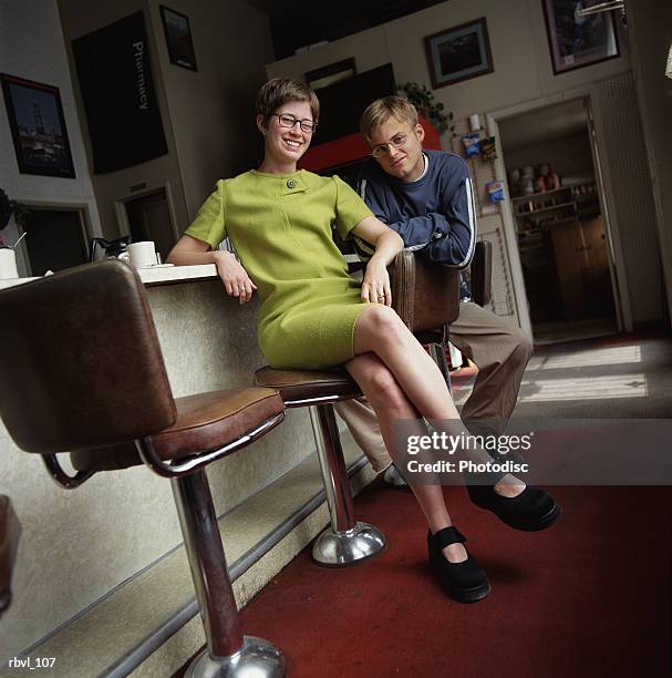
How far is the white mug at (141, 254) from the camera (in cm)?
166.1
